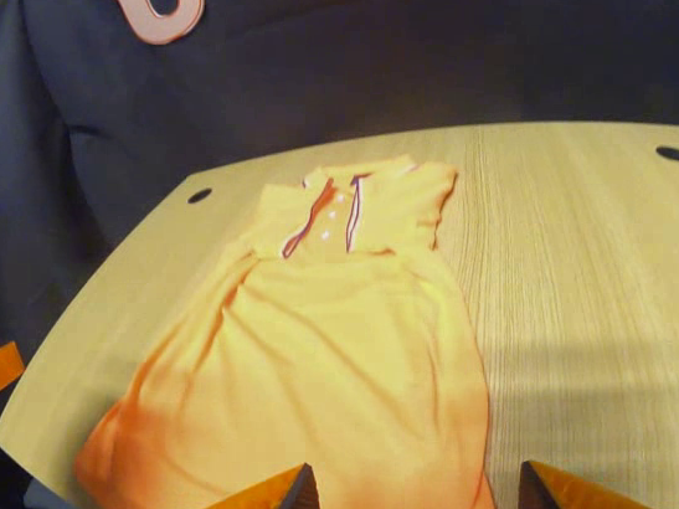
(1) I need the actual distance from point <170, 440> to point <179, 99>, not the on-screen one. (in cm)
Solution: 78.9 cm.
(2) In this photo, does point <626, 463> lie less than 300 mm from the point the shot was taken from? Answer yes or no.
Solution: Yes.
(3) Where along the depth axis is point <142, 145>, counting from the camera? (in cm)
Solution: 88.6 cm.
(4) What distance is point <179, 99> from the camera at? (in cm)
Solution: 78.0 cm.
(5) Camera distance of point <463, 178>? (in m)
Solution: 0.499 m.
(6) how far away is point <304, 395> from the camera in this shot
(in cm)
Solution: 27.6 cm.
